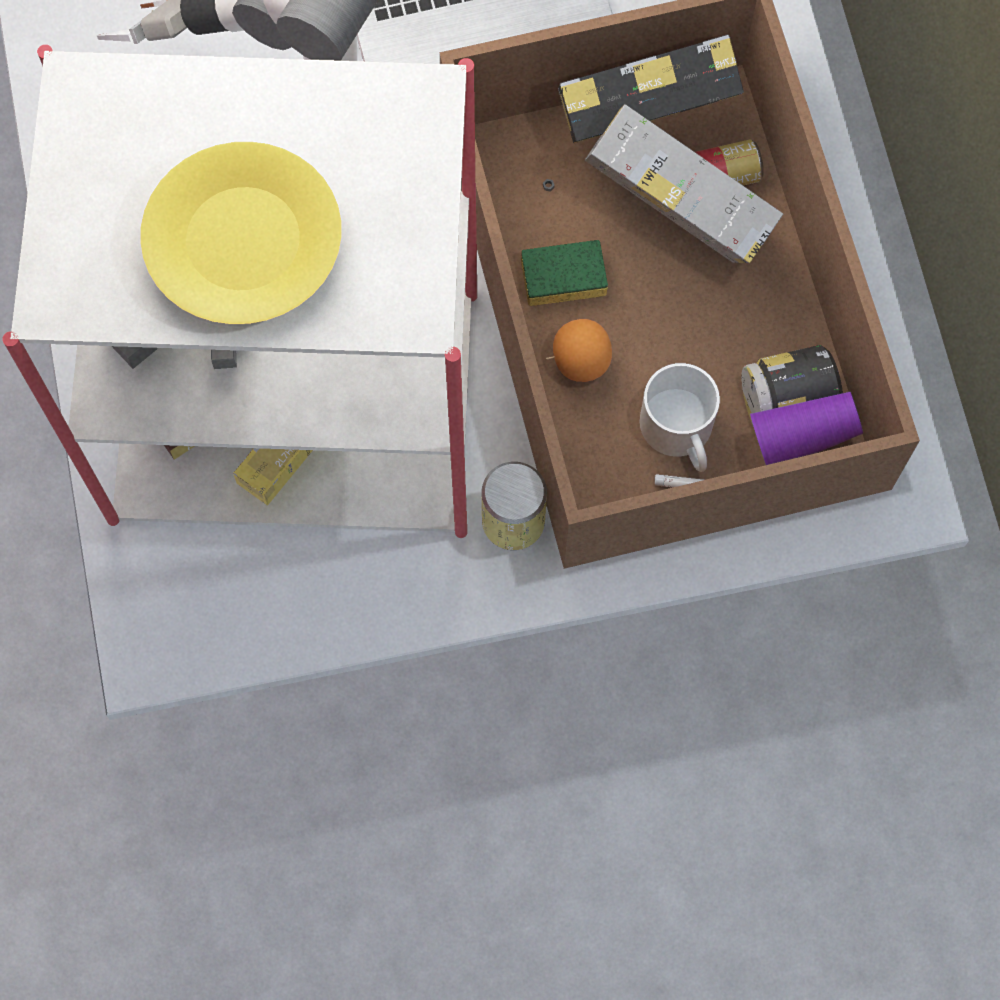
<question>What distance is there between the cup at (806, 427) and the mug at (680, 412) in feet?</question>
<answer>0.6 ft</answer>
<question>The spot at (736, 655) or the plate at (240, 232), which one's closer?</question>
<answer>the plate at (240, 232)</answer>
<question>Please tell me the depth of the spot at (471, 251) as seen from the camera. I need it in feet.</question>
<answer>7.8 ft</answer>
